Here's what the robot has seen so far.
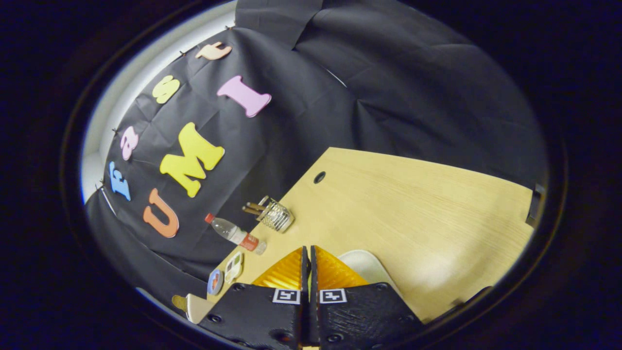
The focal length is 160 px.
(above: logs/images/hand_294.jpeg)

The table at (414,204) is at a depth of 0.224 m.
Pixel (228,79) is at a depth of 0.580 m.
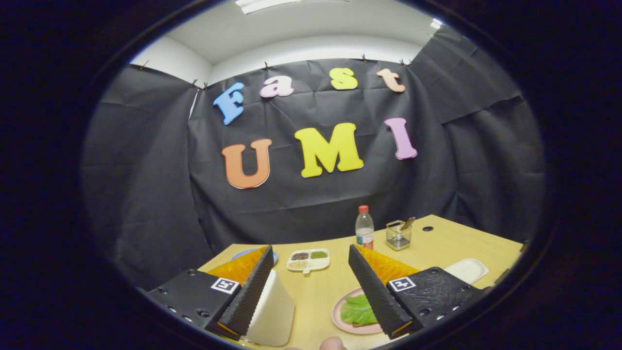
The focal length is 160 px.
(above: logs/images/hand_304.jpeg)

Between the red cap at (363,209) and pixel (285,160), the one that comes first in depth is the red cap at (363,209).
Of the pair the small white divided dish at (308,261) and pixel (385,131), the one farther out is pixel (385,131).
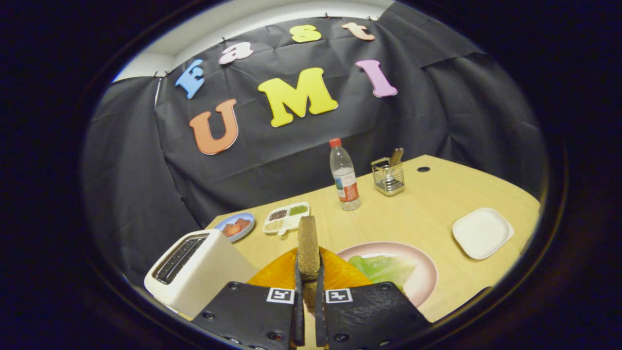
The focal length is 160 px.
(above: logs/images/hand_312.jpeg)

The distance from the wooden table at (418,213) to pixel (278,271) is 0.354 m.
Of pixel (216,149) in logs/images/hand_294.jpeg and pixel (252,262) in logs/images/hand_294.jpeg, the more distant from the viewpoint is pixel (216,149) in logs/images/hand_294.jpeg.
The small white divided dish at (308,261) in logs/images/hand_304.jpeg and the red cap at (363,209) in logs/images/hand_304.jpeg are 0.302 m apart.
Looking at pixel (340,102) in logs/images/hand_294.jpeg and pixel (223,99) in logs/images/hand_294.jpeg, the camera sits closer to pixel (223,99) in logs/images/hand_294.jpeg.
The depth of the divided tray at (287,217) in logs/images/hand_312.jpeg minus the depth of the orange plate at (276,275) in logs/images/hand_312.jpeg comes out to 0.403 m.
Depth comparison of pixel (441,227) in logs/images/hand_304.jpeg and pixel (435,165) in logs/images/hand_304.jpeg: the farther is pixel (435,165) in logs/images/hand_304.jpeg.
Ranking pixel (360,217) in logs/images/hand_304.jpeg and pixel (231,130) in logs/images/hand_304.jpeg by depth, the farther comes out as pixel (231,130) in logs/images/hand_304.jpeg.
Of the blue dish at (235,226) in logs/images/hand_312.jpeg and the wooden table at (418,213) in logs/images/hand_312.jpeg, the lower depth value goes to the wooden table.
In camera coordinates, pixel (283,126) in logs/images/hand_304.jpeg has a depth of 0.874 m.
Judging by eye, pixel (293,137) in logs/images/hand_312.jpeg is 0.752 m from the camera.
